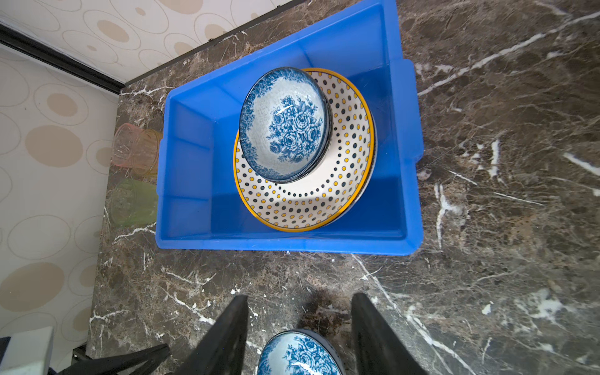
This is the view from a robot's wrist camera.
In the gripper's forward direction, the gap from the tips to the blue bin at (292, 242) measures 110mm.
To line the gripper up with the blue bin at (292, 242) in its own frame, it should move 5mm left and 62mm down.
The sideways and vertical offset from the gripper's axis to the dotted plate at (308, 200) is 14mm right and 58mm down.
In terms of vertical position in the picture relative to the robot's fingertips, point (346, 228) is further up.
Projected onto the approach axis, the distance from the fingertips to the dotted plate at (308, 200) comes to 184mm.
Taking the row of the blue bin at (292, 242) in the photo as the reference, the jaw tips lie below it.
